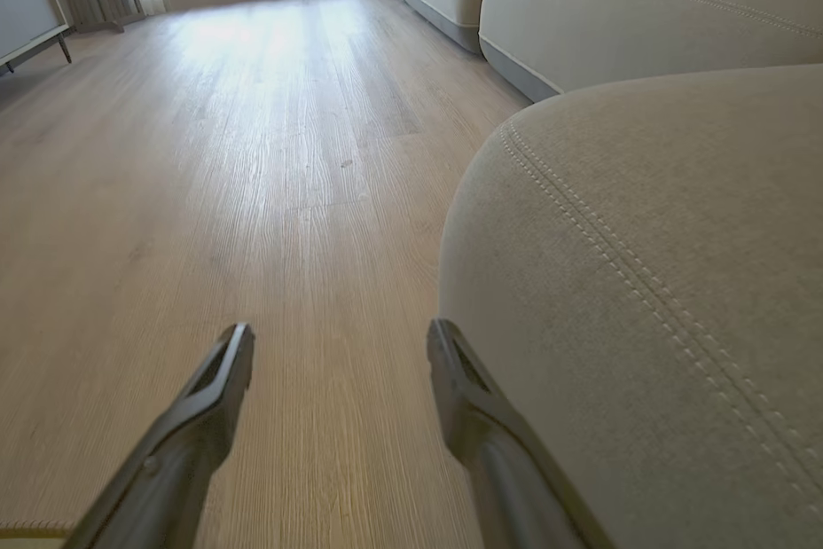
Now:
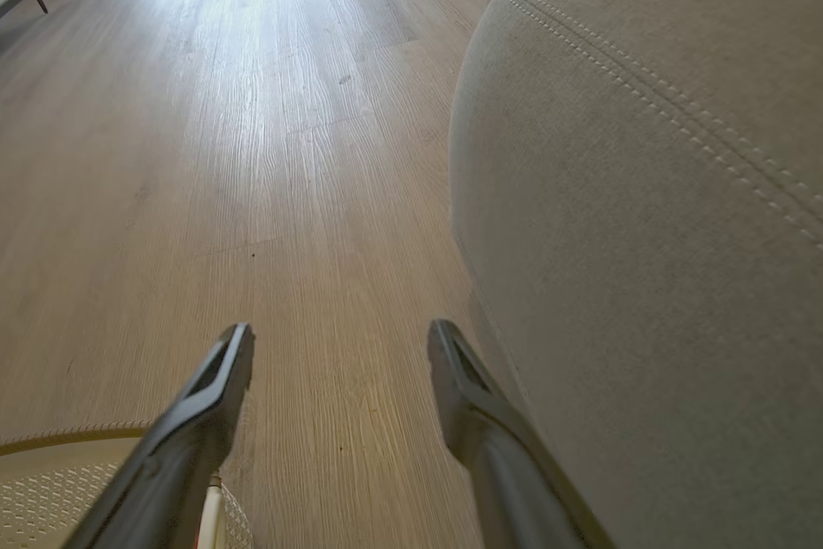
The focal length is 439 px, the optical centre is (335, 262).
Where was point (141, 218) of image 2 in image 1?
[131, 280]
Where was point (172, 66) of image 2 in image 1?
[183, 129]
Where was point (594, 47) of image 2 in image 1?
[582, 216]
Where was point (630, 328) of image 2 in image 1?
[608, 503]
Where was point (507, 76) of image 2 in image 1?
[500, 219]
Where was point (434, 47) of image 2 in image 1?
[433, 142]
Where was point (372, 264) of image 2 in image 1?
[358, 355]
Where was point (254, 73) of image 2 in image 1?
[261, 146]
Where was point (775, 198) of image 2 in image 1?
[746, 415]
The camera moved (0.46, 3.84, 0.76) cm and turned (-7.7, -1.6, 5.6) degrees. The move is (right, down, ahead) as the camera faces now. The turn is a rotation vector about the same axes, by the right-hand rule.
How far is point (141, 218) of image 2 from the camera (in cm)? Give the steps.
Same point in image 1: (131, 280)
Lens distortion: small
With the camera's turn undone = (131, 280) rotated by (7.7, 1.6, -5.6) degrees = (145, 240)
Parallax in y = 240 - 218 = 22 px
Pixels from centre = 240 - 262 = -22 px
Depth = (focal length × move down - pixels from centre × move ahead) / parallax = (439 × 3.84 - (-22) × 0.76) / 22 = (1685.76 - (-16.72)) / 22 = 1702.48 / 22 = 77.4 cm
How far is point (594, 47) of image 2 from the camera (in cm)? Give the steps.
Same point in image 1: (582, 216)
Lens distortion: small
With the camera's turn undone = (582, 216) rotated by (7.7, 1.6, -5.6) degrees = (597, 128)
Parallax in y = 128 - 47 = 81 px
Pixels from centre = 128 - 262 = -134 px
Depth = (focal length × move down - pixels from centre × move ahead) / parallax = (439 × 3.84 - (-134) × 0.76) / 81 = (1685.76 - (-101.84)) / 81 = 1787.6 / 81 = 22.1 cm
